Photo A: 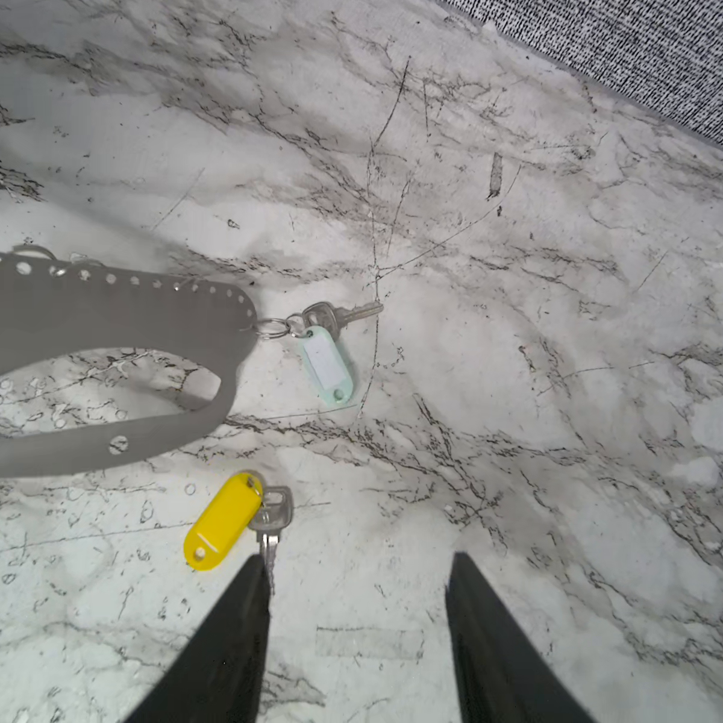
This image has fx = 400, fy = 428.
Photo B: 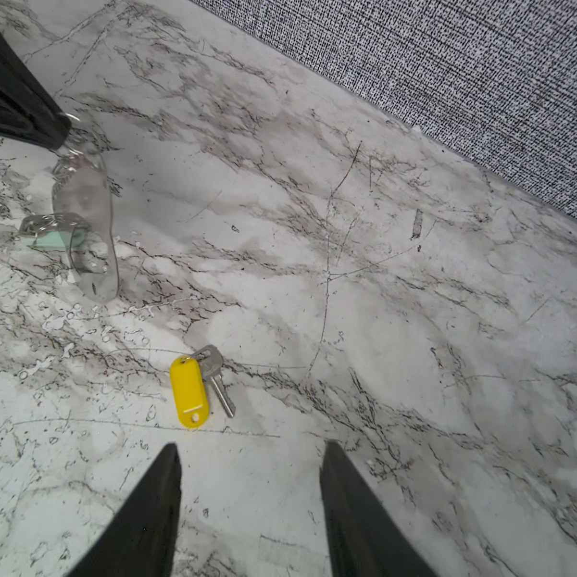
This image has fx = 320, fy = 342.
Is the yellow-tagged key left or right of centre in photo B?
left
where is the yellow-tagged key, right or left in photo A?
left
